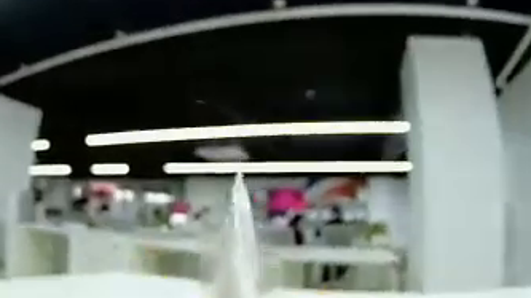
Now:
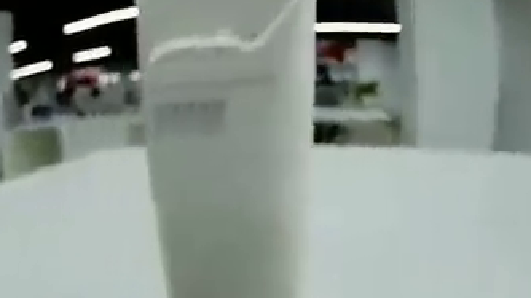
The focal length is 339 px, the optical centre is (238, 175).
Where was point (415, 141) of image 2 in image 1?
[421, 281]
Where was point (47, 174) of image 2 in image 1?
[57, 278]
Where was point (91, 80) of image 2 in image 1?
[106, 194]
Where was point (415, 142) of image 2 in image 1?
[421, 280]
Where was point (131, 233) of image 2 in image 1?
out of view
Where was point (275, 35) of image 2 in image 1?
moved
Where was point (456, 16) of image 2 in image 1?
[464, 150]
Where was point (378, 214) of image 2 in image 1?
out of view
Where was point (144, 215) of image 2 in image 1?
out of view
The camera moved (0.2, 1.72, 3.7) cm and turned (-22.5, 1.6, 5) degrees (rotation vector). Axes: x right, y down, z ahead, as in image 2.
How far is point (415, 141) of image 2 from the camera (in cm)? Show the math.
Match in image 1: (421, 281)
Lens distortion: too large to triangulate
Estimated depth ≈ 237.9 cm
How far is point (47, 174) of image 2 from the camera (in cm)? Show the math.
Match in image 1: (57, 278)
Lens distortion: too large to triangulate
Estimated depth ≈ 73.9 cm
